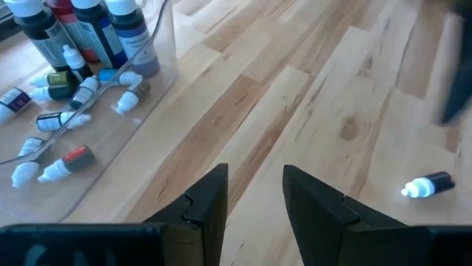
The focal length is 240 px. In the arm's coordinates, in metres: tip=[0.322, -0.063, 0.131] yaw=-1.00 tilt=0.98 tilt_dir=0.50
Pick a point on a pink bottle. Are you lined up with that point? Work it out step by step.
Pink bottle: pixel (64, 13)
Where the gripper would land if it went straight down: (235, 241)
Offset right in the image ≈ -0.192 m
Offset up in the image ≈ 0.206 m
Image right, in the arm's axes = (cos(yaw), sin(yaw)) = (cos(-1.00), sin(-1.00)) = (0.540, -0.841)
Image up, in the arm's axes = (-sin(yaw), cos(yaw)) = (0.841, 0.540)
Move = offset right * image right + offset up * image up = -0.192 * (0.540, -0.841) + 0.206 * (0.841, 0.540) = (0.070, 0.273) m
Goal = tip + move = (0.322, -0.063) + (0.070, 0.273) = (0.392, 0.210) m
Distance to move = sqrt(0.070^2 + 0.273^2) = 0.282 m
Lined up (within 0.02 m)? 0.282 >= 0.02, so no
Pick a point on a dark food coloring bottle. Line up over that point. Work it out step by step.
Dark food coloring bottle: pixel (35, 18)
Where the gripper would land if it went straight down: (235, 241)
Offset right in the image ≈ -0.214 m
Offset up in the image ≈ 0.190 m
Image right, in the arm's axes = (cos(yaw), sin(yaw)) = (cos(-1.00), sin(-1.00)) = (0.540, -0.841)
Image up, in the arm's axes = (-sin(yaw), cos(yaw)) = (0.841, 0.540)
Move = offset right * image right + offset up * image up = -0.214 * (0.540, -0.841) + 0.190 * (0.841, 0.540) = (0.044, 0.283) m
Goal = tip + move = (0.322, -0.063) + (0.044, 0.283) = (0.366, 0.220) m
Distance to move = sqrt(0.044^2 + 0.283^2) = 0.286 m
Lined up to begin with (within 0.02 m)? 0.286 >= 0.02, so no
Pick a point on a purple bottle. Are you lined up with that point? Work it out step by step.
Purple bottle: pixel (128, 21)
Where the gripper would land if it went straight down: (235, 241)
Offset right in the image ≈ -0.120 m
Offset up in the image ≈ 0.191 m
Image right, in the arm's axes = (cos(yaw), sin(yaw)) = (cos(-1.00), sin(-1.00)) = (0.540, -0.841)
Image up, in the arm's axes = (-sin(yaw), cos(yaw)) = (0.841, 0.540)
Move = offset right * image right + offset up * image up = -0.120 * (0.540, -0.841) + 0.191 * (0.841, 0.540) = (0.096, 0.204) m
Goal = tip + move = (0.322, -0.063) + (0.096, 0.204) = (0.418, 0.141) m
Distance to move = sqrt(0.096^2 + 0.204^2) = 0.225 m
Lined up (within 0.02 m)? 0.225 >= 0.02, so no
